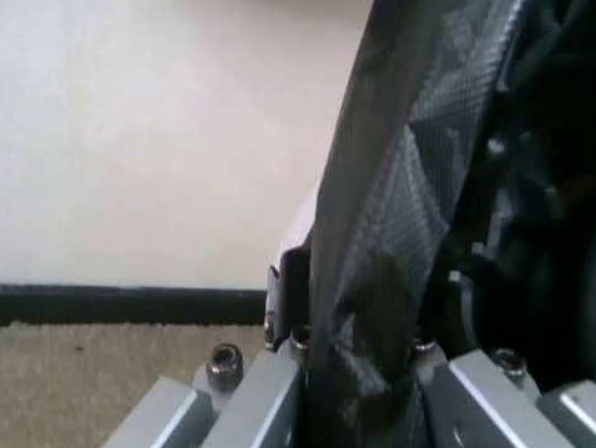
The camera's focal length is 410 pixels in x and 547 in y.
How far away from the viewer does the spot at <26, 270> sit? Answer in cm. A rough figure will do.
~47 centimetres
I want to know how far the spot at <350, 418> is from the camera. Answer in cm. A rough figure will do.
~8 centimetres
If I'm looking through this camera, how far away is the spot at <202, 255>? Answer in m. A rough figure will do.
~0.53 metres
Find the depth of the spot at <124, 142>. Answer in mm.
~422 millimetres
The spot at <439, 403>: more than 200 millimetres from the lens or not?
No
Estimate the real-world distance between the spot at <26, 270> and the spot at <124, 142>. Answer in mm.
~179 millimetres
